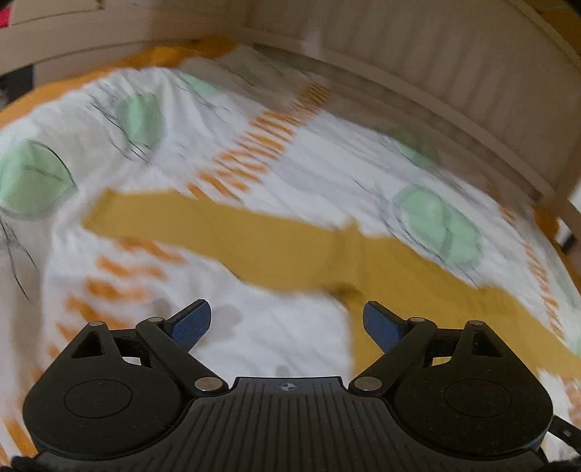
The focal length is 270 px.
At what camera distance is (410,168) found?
0.743 meters

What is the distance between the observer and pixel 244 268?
0.301 meters

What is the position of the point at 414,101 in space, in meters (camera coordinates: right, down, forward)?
(0.588, -0.655, 1.030)

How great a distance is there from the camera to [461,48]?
0.800 metres

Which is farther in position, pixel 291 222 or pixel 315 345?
pixel 291 222

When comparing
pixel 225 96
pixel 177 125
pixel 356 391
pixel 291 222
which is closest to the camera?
pixel 356 391

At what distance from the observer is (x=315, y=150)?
589mm

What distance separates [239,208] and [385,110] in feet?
3.292

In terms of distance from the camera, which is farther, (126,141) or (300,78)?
(300,78)

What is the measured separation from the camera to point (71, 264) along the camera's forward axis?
0.227m

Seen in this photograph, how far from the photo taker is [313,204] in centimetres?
44.3

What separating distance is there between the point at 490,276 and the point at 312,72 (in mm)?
1122

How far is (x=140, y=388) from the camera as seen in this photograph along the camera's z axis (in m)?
0.054

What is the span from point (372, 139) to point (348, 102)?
0.287 metres

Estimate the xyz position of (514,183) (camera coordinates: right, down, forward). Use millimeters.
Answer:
(1210, -314, 1036)

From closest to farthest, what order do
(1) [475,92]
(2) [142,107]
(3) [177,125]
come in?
1. (2) [142,107]
2. (3) [177,125]
3. (1) [475,92]

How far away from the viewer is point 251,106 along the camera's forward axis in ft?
1.997

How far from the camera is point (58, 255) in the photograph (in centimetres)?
22.7

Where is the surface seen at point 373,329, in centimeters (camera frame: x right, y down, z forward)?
(4.3, 4.4, 12.7)

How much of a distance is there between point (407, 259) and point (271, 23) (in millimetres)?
1265

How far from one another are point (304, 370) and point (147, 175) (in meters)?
0.359

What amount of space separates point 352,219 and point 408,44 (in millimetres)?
1096

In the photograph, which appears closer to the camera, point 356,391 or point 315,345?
point 356,391
